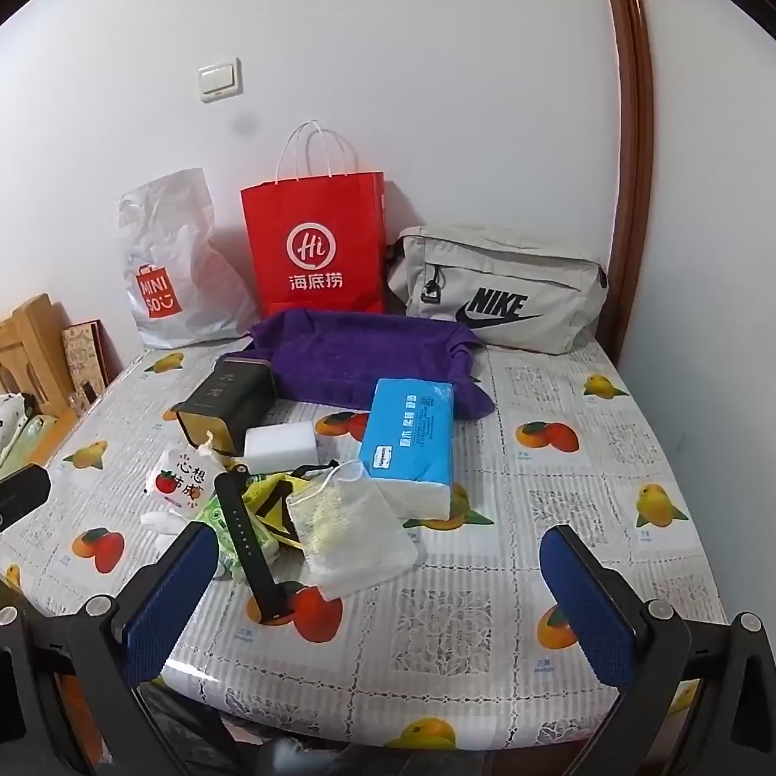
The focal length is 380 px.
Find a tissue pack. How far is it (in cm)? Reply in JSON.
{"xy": [410, 418], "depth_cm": 38.2}
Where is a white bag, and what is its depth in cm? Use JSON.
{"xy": [185, 291], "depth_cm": 55.9}
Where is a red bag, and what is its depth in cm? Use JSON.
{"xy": [315, 229], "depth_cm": 56.9}
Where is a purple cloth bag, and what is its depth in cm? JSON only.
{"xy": [325, 357], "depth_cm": 59.3}
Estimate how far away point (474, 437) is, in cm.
44.2
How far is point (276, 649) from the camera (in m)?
0.257
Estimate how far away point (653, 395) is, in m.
0.604
